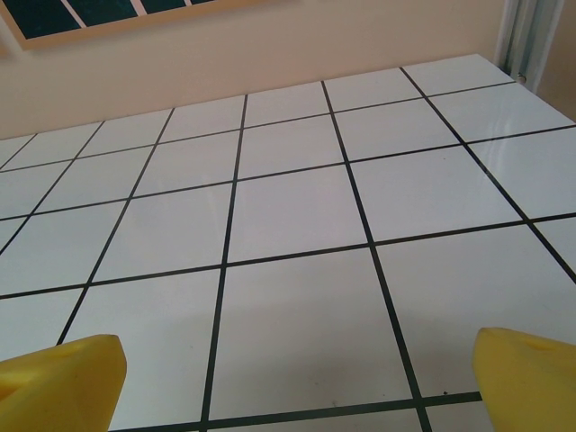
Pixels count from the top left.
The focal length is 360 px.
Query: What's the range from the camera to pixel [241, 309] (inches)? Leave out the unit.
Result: 8.4
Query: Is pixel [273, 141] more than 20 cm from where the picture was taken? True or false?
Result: True.
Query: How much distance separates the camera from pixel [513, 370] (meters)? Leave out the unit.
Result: 0.076
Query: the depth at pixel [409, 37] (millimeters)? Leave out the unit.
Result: 430
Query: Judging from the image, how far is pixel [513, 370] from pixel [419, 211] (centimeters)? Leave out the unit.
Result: 18.3
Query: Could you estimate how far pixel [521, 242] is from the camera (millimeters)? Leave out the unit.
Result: 215
